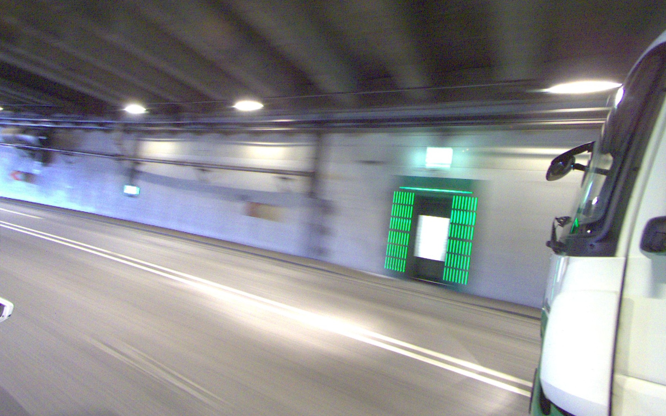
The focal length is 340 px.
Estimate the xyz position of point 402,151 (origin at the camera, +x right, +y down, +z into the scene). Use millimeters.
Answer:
(1908, -1782, 9635)

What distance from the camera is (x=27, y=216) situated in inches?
494

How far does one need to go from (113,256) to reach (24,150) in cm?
1630

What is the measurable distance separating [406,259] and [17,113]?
2303cm

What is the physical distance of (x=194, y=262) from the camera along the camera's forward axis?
8.01 meters

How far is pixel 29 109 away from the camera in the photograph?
702 inches

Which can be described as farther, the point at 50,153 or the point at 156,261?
the point at 50,153

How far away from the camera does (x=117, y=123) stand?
15.4 meters

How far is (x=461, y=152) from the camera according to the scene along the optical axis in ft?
28.9

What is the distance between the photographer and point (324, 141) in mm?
11403

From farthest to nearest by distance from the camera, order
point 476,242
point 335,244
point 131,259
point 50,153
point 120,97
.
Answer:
point 50,153 → point 120,97 → point 335,244 → point 476,242 → point 131,259

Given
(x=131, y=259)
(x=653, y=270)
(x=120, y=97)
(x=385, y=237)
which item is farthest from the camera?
(x=120, y=97)

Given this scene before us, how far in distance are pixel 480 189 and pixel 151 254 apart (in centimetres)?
820

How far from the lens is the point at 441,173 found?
354 inches

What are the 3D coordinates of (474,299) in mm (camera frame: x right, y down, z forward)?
(3176, 1809, 7801)

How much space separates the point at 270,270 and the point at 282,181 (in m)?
4.08

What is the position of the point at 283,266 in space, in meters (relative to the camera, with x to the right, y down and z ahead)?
(-1.35, 1.25, 9.01)

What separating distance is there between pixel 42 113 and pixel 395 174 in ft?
58.2

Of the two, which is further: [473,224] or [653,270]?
[473,224]

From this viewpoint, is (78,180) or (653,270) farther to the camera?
(78,180)

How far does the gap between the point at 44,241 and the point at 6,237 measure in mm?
844

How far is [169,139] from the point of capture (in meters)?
14.6

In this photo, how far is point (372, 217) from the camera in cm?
994
